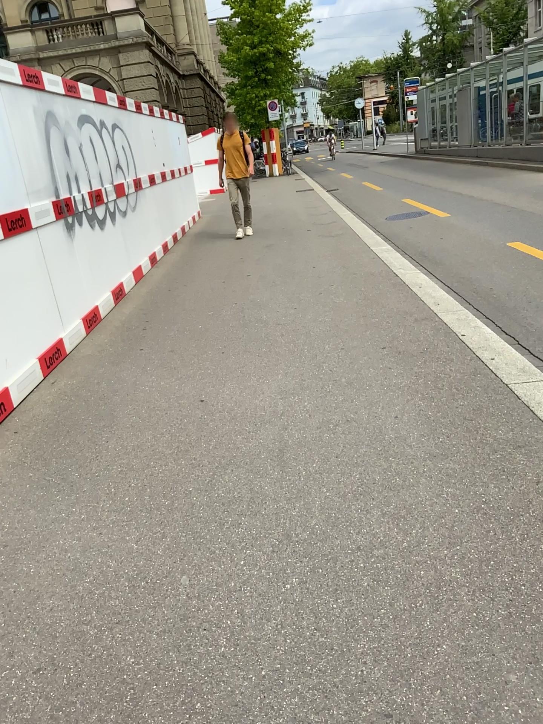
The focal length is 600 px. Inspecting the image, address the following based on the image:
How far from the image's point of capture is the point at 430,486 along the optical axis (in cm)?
245

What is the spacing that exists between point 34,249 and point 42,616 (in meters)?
2.98

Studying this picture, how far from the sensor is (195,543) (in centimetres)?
226

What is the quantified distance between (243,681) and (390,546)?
722mm

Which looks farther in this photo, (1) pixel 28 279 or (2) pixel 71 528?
(1) pixel 28 279

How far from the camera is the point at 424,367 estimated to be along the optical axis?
12.0 ft

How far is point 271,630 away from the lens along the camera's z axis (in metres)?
1.81

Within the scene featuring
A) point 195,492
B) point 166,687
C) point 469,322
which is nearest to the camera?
point 166,687

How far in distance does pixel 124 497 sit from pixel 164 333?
2.40 meters

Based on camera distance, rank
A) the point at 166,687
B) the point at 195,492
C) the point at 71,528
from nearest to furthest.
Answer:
the point at 166,687
the point at 71,528
the point at 195,492

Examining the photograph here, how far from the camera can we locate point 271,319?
491 centimetres

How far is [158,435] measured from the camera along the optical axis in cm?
315

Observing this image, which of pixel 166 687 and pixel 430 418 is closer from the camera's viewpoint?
pixel 166 687

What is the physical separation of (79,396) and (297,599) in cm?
236

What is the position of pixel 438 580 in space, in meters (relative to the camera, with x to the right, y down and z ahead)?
(0.53, 0.71, 1.94)

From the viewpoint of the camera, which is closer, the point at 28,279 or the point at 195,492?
the point at 195,492

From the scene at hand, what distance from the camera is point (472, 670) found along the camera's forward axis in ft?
5.30

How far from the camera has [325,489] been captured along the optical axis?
2.52 m

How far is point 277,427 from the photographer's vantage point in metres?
3.11

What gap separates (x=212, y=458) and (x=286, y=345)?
160cm

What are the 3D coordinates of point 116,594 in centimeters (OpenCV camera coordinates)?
(-53, 79, 204)

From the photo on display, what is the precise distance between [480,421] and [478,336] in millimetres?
1332

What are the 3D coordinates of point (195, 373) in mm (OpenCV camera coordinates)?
(-510, 89, 3961)
